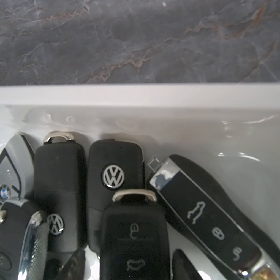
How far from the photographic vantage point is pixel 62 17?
0.131m

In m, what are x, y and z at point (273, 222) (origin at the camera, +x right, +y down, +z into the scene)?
(0.070, 0.041, 0.100)

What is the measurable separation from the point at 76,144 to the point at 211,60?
92mm

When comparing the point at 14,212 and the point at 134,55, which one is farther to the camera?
the point at 134,55

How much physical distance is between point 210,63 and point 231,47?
1.4 cm

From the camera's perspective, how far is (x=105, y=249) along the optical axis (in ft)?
0.271

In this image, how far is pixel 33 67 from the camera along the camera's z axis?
5.28 inches

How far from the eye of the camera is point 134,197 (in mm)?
94

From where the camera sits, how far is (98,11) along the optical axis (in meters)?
0.126

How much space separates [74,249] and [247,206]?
10.1 centimetres

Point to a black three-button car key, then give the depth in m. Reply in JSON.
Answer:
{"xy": [134, 241], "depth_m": 0.082}

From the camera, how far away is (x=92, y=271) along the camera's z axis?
0.385 feet

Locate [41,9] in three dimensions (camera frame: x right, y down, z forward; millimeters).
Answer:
(-72, -88, 134)

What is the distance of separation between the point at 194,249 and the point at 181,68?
10.0cm

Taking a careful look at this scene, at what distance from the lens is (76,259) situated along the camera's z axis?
0.262 feet

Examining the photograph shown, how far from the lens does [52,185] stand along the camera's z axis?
10.8 centimetres

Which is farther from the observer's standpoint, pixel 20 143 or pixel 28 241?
pixel 20 143
